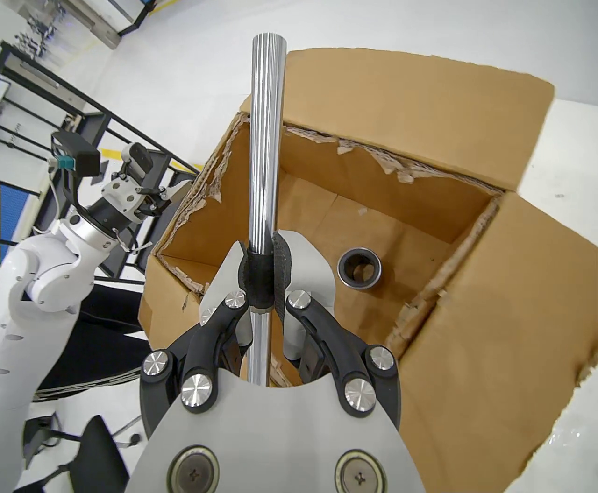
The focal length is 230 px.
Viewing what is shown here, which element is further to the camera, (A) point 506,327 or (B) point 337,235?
(B) point 337,235

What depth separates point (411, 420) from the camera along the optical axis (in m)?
0.158

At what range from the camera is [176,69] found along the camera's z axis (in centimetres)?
208.8

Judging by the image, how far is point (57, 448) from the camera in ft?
5.290

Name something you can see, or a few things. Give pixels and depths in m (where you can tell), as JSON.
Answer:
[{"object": "metal rod", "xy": [266, 140], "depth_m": 0.101}, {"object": "box", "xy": [420, 94], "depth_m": 0.201}, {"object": "ring", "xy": [359, 269]}]

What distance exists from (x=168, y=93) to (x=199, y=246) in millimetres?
2406

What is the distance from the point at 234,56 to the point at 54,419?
3339mm

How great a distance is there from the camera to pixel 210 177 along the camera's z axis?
306mm

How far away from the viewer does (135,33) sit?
113.09 inches

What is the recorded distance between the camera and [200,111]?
1.754m

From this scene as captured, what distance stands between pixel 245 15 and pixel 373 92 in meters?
2.514

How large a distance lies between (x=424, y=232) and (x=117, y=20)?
4.672 m

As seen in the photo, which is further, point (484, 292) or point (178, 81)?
point (178, 81)

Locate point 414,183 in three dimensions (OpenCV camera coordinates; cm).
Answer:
(12.2, -5.8, 21.4)

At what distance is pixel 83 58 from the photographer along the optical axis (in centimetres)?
311.4

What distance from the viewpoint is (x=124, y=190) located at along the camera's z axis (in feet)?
1.109

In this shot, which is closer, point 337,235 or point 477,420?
point 477,420

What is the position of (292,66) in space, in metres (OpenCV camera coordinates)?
(0.004, -0.235, 0.289)
